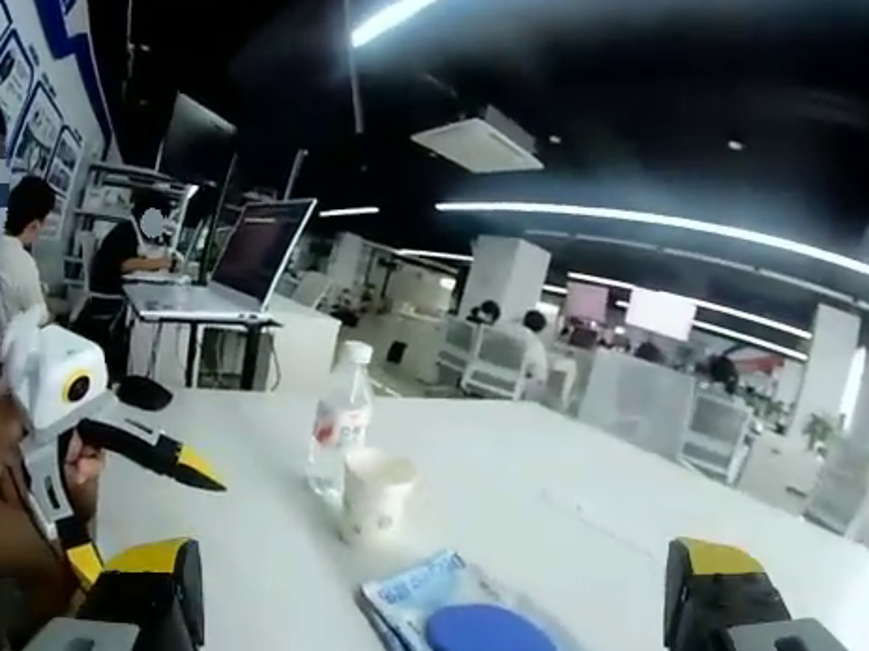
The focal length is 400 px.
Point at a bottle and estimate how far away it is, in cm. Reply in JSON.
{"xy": [345, 405], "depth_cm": 40.4}
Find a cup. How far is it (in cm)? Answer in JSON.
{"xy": [379, 479], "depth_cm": 33.0}
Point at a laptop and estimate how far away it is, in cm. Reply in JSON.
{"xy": [253, 259], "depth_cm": 76.6}
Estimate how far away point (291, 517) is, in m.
0.364
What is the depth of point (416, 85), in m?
2.712
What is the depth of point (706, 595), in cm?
6.2
